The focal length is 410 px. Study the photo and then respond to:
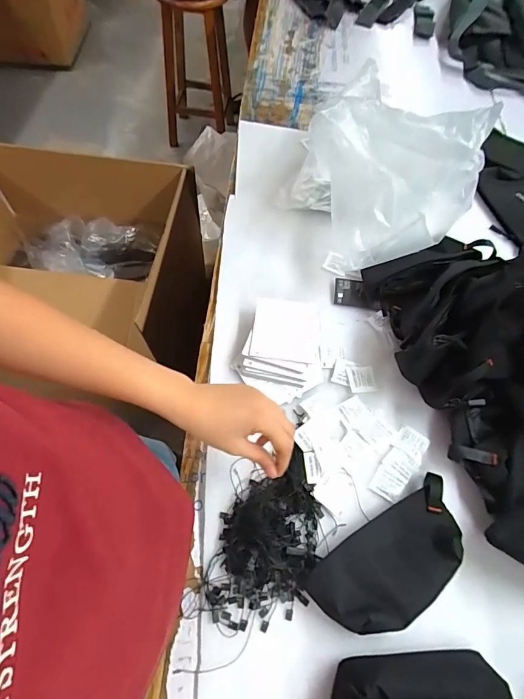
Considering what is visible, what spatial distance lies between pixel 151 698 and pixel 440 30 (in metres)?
1.77

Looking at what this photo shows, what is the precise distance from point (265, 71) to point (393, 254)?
2.427 ft

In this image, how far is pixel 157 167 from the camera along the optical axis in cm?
108.0

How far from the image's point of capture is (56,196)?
1.16 meters

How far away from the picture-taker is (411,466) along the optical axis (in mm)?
537

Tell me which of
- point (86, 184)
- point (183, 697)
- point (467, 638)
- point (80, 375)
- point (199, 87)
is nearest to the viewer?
point (80, 375)

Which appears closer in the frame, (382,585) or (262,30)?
(382,585)

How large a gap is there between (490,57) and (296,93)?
0.61 metres

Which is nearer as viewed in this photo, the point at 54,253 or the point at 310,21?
the point at 54,253

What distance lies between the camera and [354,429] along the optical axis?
55.6cm

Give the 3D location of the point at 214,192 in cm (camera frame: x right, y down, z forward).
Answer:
(-13.6, -44.8, 115.7)

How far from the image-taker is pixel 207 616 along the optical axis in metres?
0.44

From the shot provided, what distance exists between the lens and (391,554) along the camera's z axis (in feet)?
1.53

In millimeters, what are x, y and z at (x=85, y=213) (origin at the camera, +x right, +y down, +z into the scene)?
(-531, -407, 1217)

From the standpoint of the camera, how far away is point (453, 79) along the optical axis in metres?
1.16

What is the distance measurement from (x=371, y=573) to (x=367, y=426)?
18.1 centimetres

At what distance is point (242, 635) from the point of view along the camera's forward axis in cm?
43.6

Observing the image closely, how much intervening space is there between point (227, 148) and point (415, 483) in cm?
120.5

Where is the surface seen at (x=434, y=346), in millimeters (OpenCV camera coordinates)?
(209, -3, 490)

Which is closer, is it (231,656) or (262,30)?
(231,656)

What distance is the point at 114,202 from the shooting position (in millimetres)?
1177

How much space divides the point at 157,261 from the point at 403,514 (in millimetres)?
722

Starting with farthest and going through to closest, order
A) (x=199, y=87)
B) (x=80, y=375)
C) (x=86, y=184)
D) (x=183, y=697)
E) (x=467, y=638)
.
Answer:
(x=199, y=87), (x=86, y=184), (x=467, y=638), (x=183, y=697), (x=80, y=375)
